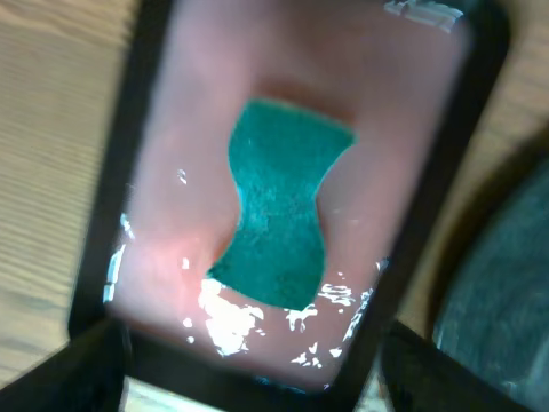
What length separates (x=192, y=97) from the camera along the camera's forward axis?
0.764 feet

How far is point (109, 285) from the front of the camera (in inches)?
10.10

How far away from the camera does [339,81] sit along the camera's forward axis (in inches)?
8.91

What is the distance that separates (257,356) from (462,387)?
21.4 centimetres

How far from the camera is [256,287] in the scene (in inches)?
8.68

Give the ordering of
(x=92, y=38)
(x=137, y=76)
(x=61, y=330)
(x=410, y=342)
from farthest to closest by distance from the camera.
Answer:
(x=61, y=330), (x=92, y=38), (x=137, y=76), (x=410, y=342)

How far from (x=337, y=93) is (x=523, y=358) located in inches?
8.32

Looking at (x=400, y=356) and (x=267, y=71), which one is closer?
(x=400, y=356)

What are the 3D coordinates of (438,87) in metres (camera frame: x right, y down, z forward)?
(0.096, -0.070, 0.223)

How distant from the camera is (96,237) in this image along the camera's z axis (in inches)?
8.82

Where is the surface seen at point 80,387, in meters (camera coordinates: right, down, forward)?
(-0.037, 0.034, 0.067)

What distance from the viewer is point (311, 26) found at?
22.1 cm

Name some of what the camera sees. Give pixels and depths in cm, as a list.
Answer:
- green sponge (278,206): 21.5 cm
- red tray (170,136): 23.8 cm

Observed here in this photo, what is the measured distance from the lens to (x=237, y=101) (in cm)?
23.2

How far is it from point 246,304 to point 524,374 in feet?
0.62

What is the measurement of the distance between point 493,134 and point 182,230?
0.20 metres

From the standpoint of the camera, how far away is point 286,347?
26.0 centimetres

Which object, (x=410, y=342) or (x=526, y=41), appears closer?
(x=410, y=342)
